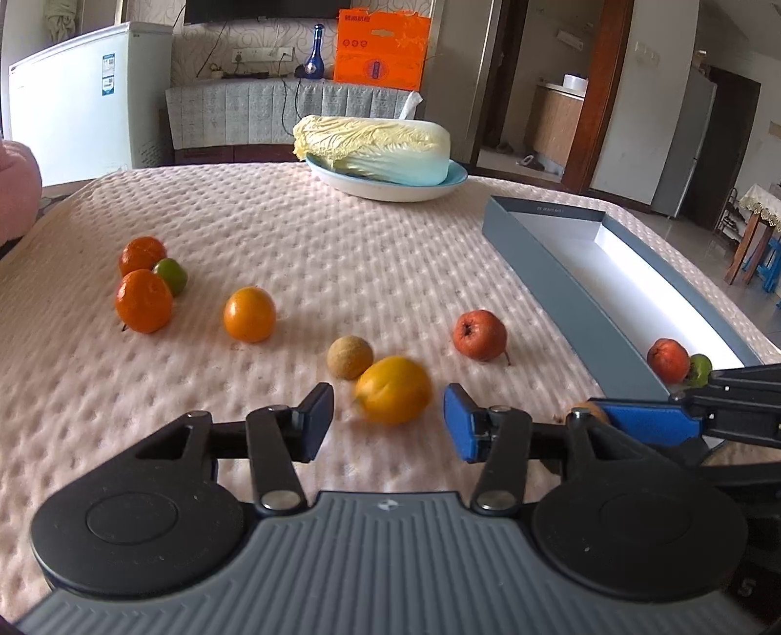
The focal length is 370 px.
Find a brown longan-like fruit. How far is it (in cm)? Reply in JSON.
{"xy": [350, 357], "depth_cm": 18.7}
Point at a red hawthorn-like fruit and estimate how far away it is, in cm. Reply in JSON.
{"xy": [480, 335], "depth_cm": 20.5}
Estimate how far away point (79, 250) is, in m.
0.249
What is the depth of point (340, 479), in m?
0.148
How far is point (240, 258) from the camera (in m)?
0.275
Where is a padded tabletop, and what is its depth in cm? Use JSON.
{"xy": [342, 235], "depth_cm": 32.7}
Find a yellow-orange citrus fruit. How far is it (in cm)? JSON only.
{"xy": [393, 390], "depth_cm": 14.7}
